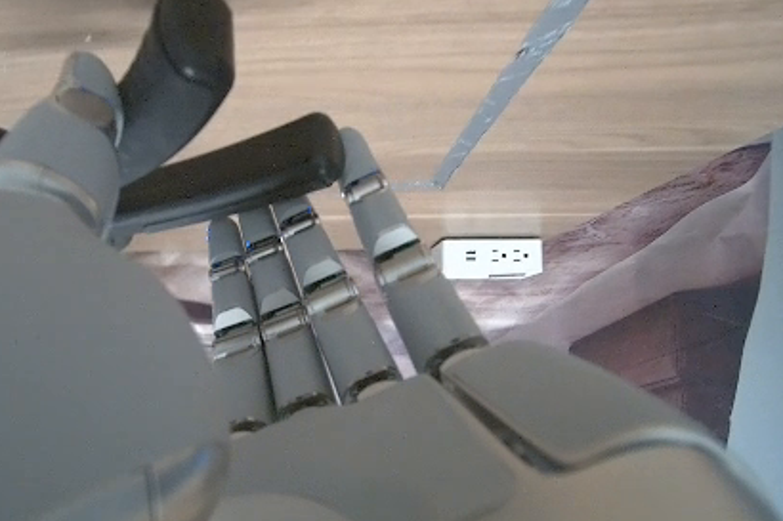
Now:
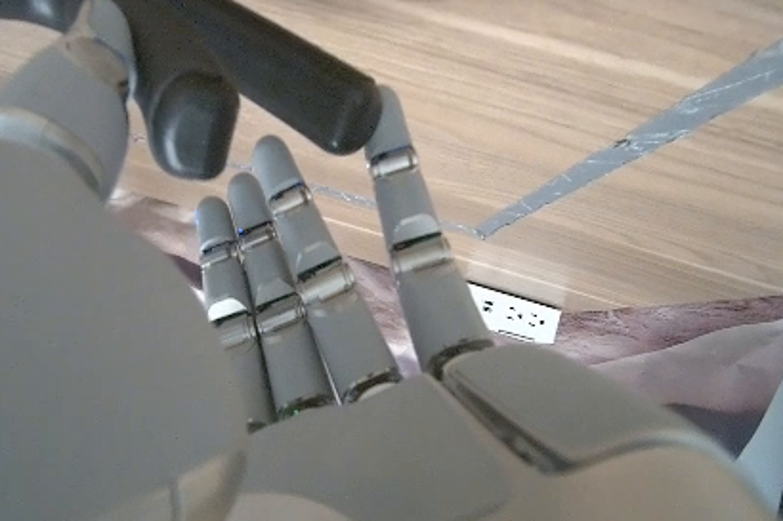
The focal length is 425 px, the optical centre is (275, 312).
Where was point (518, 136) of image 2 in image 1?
[431, 77]
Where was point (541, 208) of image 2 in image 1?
[480, 140]
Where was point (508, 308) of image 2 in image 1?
[491, 251]
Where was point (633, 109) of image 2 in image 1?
[516, 18]
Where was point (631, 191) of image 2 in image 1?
[550, 96]
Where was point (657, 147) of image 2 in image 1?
[553, 46]
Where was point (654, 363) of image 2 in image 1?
[643, 260]
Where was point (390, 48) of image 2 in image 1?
[292, 32]
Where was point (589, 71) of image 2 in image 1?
out of view
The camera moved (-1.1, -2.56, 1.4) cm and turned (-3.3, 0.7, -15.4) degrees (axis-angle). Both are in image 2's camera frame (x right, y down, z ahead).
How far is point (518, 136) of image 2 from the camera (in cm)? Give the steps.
Same point in image 1: (431, 77)
Lens distortion: small, but non-square pixels can throw off triangulation
Depth ≈ 23.9 cm
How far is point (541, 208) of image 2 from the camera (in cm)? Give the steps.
Same point in image 1: (480, 140)
Lens distortion: small, but non-square pixels can throw off triangulation
Depth ≈ 31.9 cm
